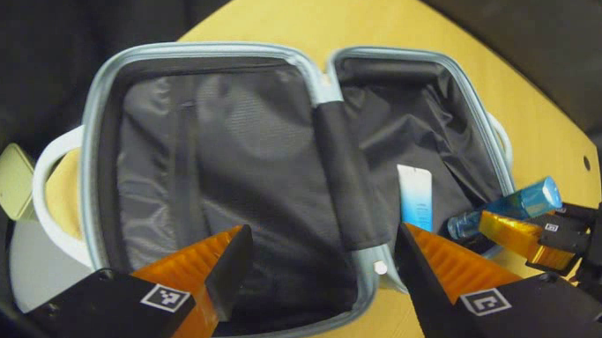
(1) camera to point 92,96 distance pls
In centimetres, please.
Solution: About 19.8 centimetres
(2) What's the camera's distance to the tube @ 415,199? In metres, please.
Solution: About 0.314 metres
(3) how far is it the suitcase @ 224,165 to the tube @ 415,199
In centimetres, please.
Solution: About 21.9 centimetres
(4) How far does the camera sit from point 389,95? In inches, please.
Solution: About 13.9 inches
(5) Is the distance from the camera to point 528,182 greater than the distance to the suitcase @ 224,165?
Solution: Yes
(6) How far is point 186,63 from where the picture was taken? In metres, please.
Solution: About 0.235 metres
